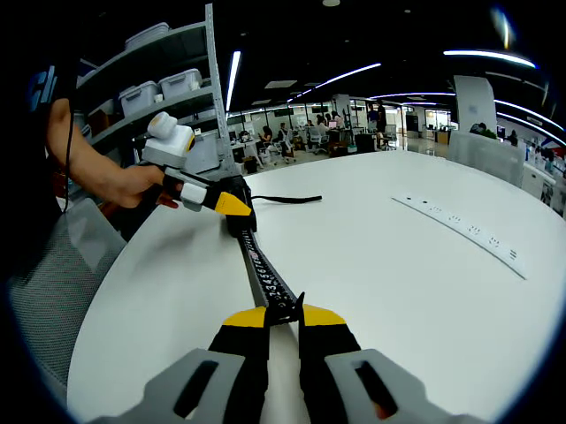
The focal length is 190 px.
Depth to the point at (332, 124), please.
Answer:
472.2 centimeters
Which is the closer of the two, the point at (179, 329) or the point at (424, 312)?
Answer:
the point at (424, 312)
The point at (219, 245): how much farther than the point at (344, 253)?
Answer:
6.1 centimeters
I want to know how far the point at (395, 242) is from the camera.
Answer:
20.3 centimeters
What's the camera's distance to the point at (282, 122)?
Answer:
551.1 centimeters
